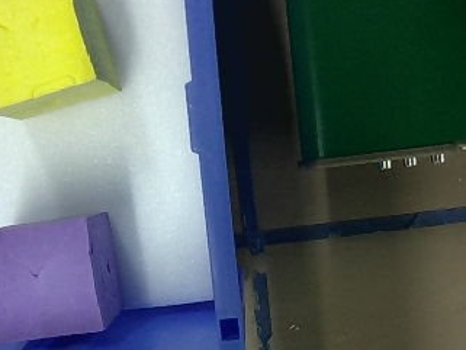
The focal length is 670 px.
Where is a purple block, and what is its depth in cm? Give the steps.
Pixel: (50, 279)
Opposite edges: (42, 222), (58, 336)
Size in the image = √((58 - 42)² + (336 - 222)²) = 115 px
Real size ≈ 6.0 cm
Distance = focal length × real size / size in the image = 670 × 6.0 / 115 = 35.0 cm
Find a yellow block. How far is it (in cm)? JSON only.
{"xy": [31, 39], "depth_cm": 32.8}
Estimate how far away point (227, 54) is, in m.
0.415
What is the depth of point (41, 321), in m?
0.350
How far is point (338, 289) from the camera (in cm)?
43.7
